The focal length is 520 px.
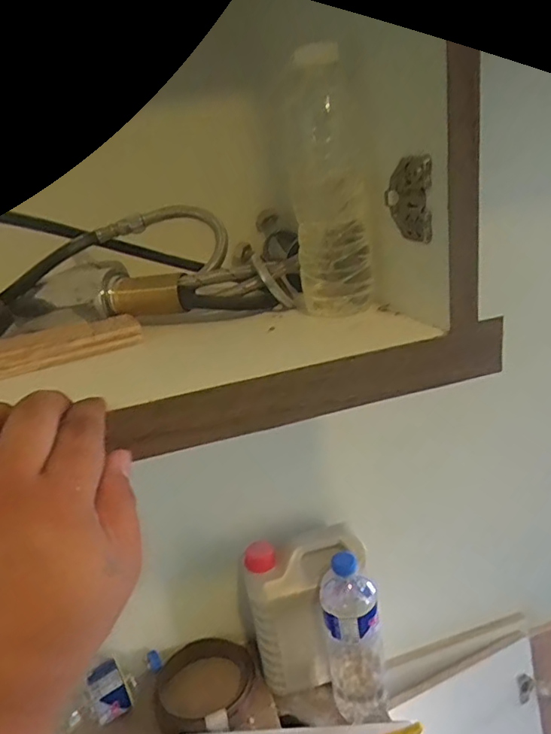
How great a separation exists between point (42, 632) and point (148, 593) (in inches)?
28.29

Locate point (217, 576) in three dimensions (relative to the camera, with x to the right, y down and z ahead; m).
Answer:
(-0.097, 0.352, 0.880)

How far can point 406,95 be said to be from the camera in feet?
1.27

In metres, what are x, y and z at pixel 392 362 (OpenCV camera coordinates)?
(0.075, -0.003, 0.334)

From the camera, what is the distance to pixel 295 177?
0.39 m

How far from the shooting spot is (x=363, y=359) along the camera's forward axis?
33.1 centimetres

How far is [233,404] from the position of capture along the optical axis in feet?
1.03

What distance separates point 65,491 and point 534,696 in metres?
1.16

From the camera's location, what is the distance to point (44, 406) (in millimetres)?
246

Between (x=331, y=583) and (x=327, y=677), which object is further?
(x=327, y=677)

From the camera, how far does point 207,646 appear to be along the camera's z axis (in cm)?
86.4

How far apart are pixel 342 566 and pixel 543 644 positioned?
678mm

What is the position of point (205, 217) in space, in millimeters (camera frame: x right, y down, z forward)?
(-61, -132, 461)

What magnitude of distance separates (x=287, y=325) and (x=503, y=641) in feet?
3.21

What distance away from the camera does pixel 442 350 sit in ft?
1.11

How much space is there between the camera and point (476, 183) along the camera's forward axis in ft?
1.02

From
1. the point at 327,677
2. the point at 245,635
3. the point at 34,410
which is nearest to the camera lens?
the point at 34,410

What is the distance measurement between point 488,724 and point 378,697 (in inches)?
18.91

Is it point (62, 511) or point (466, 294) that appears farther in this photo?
point (466, 294)

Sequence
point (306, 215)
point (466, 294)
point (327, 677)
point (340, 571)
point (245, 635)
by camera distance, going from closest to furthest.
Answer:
point (466, 294)
point (306, 215)
point (340, 571)
point (327, 677)
point (245, 635)

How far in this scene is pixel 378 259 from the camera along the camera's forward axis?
41.9cm

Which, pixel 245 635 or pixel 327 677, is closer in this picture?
pixel 327 677

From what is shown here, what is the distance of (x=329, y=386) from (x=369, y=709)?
64.4cm
